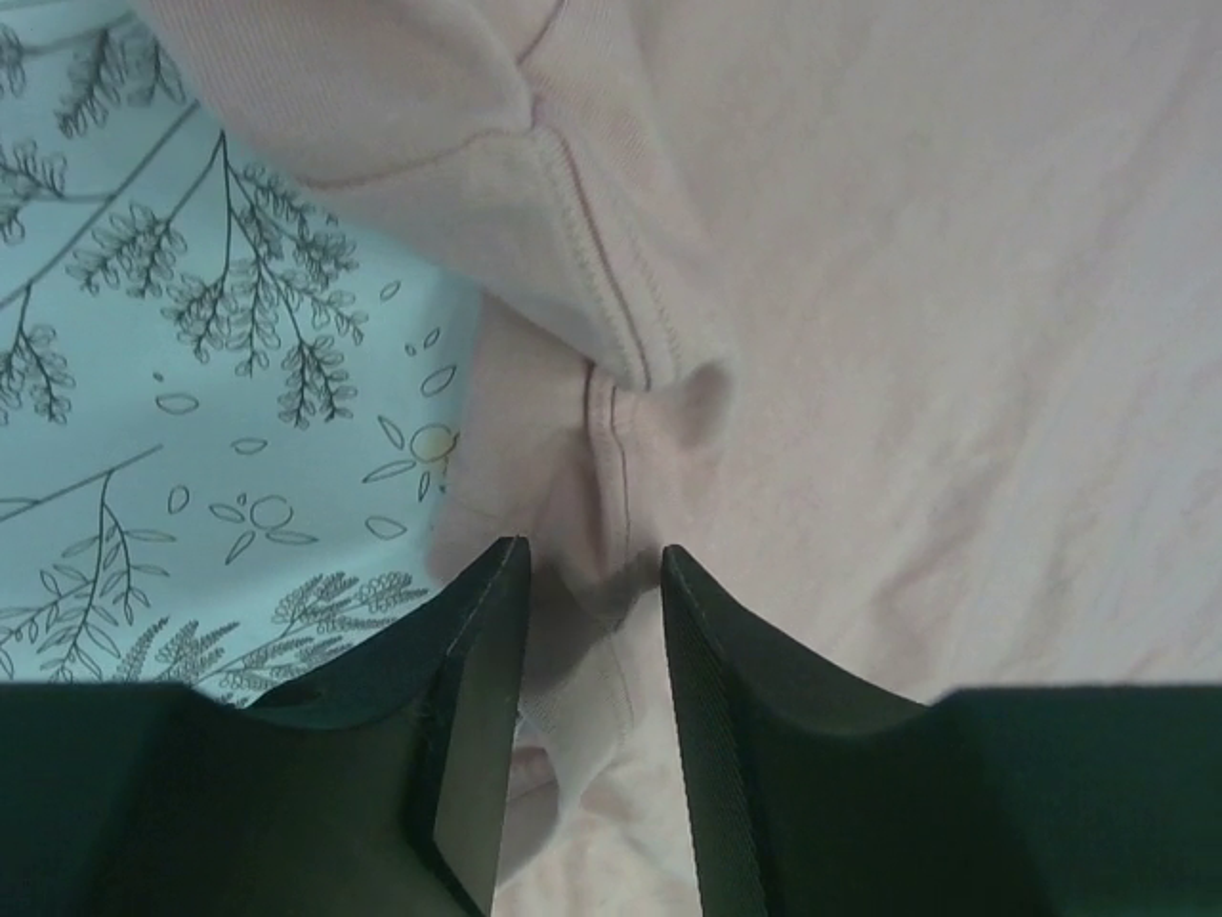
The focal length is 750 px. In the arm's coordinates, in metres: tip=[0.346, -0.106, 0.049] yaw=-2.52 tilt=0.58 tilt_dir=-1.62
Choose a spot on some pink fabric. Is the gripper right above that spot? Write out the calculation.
Pink fabric: at (850, 277)
Going straight down, the gripper lands at: (570, 530)
Gap right in the image: about 0.082 m
Gap up in the image: about 0.044 m
Image right, in the arm's axes = (cos(yaw), sin(yaw)) = (cos(-2.52), sin(-2.52)) = (-0.813, -0.582)
Image up, in the arm's axes = (-sin(yaw), cos(yaw)) = (0.582, -0.813)
Move = gap right * image right + gap up * image up = 0.082 * (-0.813, -0.582) + 0.044 * (0.582, -0.813) = (-0.041, -0.083) m
Target = tip + move = (0.346, -0.106) + (-0.041, -0.083) = (0.305, -0.189) m
Distance to move = sqrt((-0.041)^2 + (-0.083)^2) = 0.093 m
Lined up (within 0.02 m)? 0.093 >= 0.02, so no
